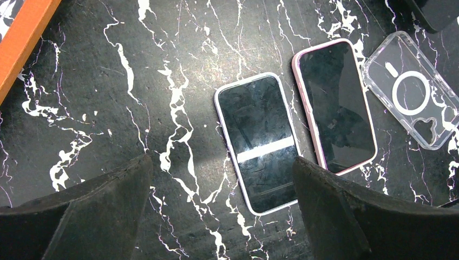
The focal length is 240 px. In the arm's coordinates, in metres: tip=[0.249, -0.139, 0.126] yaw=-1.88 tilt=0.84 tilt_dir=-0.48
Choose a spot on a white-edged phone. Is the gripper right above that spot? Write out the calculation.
White-edged phone: pixel (250, 102)
Where the gripper would land: (204, 142)
Offset right in the picture ~ 0.050 m
Offset up in the picture ~ 0.043 m
Picture right, in the arm's axes = (cos(yaw), sin(yaw)) = (cos(-1.88), sin(-1.88)) = (-0.304, -0.953)
Picture up, in the arm's axes = (-sin(yaw), cos(yaw)) = (0.953, -0.304)
Move = offset right * picture right + offset up * picture up = 0.050 * (-0.304, -0.953) + 0.043 * (0.953, -0.304) = (0.026, -0.061) m
Target = tip + move = (0.249, -0.139) + (0.026, -0.061) = (0.275, -0.200) m
Distance to move = sqrt(0.026**2 + (-0.061)**2) = 0.066 m
Lined up (within 0.02 m)? 0.066 >= 0.02, so no
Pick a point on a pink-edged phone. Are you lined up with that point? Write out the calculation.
Pink-edged phone: pixel (324, 63)
Where the gripper would land: (204, 142)
Offset right in the picture ~ 0.135 m
Offset up in the picture ~ 0.088 m
Picture right, in the arm's axes = (cos(yaw), sin(yaw)) = (cos(-1.88), sin(-1.88)) = (-0.304, -0.953)
Picture up, in the arm's axes = (-sin(yaw), cos(yaw)) = (0.953, -0.304)
Move = offset right * picture right + offset up * picture up = 0.135 * (-0.304, -0.953) + 0.088 * (0.953, -0.304) = (0.043, -0.155) m
Target = tip + move = (0.249, -0.139) + (0.043, -0.155) = (0.292, -0.294) m
Distance to move = sqrt(0.043**2 + (-0.155)**2) = 0.161 m
Lined up (within 0.02 m)? 0.161 >= 0.02, so no
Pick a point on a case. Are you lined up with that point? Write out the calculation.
Case: pixel (404, 79)
Where the gripper would land: (204, 142)
Offset right in the picture ~ 0.255 m
Offset up in the picture ~ 0.076 m
Picture right, in the arm's axes = (cos(yaw), sin(yaw)) = (cos(-1.88), sin(-1.88)) = (-0.304, -0.953)
Picture up, in the arm's axes = (-sin(yaw), cos(yaw)) = (0.953, -0.304)
Move = offset right * picture right + offset up * picture up = 0.255 * (-0.304, -0.953) + 0.076 * (0.953, -0.304) = (-0.005, -0.266) m
Target = tip + move = (0.249, -0.139) + (-0.005, -0.266) = (0.244, -0.405) m
Distance to move = sqrt((-0.005)**2 + (-0.266)**2) = 0.266 m
Lined up (within 0.02 m)? 0.266 >= 0.02, so no
